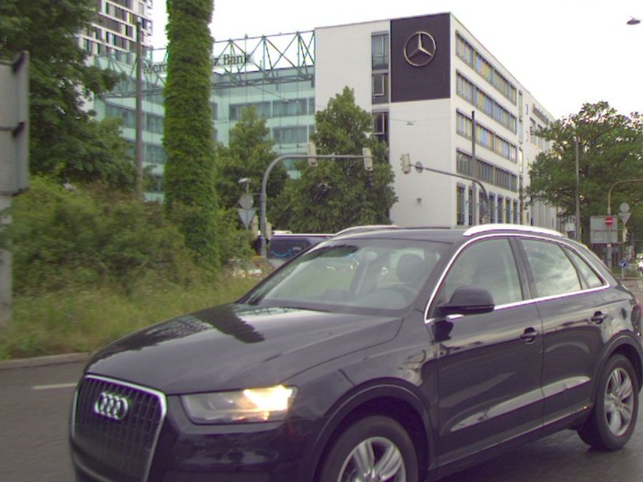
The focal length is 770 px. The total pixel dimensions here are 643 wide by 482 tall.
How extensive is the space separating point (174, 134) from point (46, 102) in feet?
33.8

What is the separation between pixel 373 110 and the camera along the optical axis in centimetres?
6951

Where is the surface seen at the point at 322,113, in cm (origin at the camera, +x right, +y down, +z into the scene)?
(26, -985, 6142)

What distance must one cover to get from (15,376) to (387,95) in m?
62.0

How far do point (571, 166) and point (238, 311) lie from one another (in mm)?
67771

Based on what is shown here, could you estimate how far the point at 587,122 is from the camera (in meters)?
65.6

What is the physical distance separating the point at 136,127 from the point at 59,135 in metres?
4.86

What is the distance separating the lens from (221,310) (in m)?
4.62

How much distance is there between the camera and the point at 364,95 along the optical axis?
7013 cm

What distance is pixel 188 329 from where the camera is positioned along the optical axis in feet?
14.1

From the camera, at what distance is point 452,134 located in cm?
6685

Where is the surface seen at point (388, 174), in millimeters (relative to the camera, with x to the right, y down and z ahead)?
(5340, -4973, 59447)

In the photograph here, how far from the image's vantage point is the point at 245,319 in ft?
13.8

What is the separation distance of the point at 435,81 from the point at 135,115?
37.6 m

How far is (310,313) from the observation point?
419 centimetres

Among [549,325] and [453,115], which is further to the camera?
[453,115]

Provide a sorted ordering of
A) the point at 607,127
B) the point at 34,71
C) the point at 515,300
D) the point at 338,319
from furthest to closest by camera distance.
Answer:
the point at 607,127 → the point at 34,71 → the point at 515,300 → the point at 338,319

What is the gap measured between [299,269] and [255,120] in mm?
61484

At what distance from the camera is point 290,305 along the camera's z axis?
451 cm

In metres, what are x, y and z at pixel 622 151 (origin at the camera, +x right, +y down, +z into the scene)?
(25.97, -7.44, 63.78)

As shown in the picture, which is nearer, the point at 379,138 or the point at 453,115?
the point at 379,138

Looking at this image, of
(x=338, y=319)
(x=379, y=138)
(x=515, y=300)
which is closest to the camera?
(x=338, y=319)

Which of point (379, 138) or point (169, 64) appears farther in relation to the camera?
point (379, 138)
